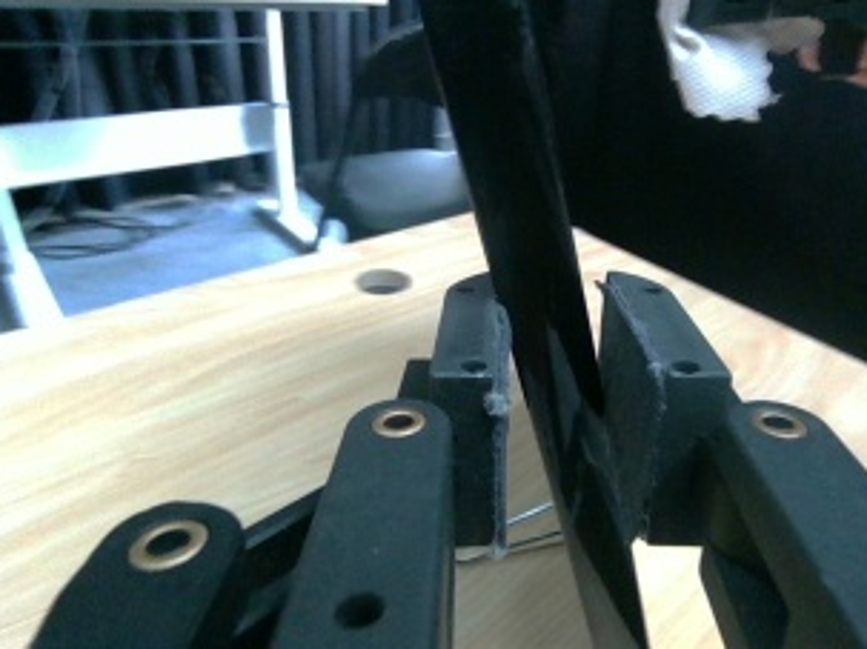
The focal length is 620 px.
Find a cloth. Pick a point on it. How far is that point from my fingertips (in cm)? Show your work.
Where the fingertips would meet: at (548, 348), depth ≈ 11.4 cm
Cloth: at (716, 55), depth ≈ 33.7 cm
Forward = object depth − fingertip depth = 33.7 − 11.4 = 22.3 cm
Right of the fingertips ≈ 11.1 cm
Down from the fingertips ≈ -14.5 cm
Total distance = √(forward² + right² + down²) = √(22.3² + 11.1² + (-14.5)²) = 28.8 cm
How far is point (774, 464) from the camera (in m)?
0.06
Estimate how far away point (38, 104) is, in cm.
169.6
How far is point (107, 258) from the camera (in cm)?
177.9
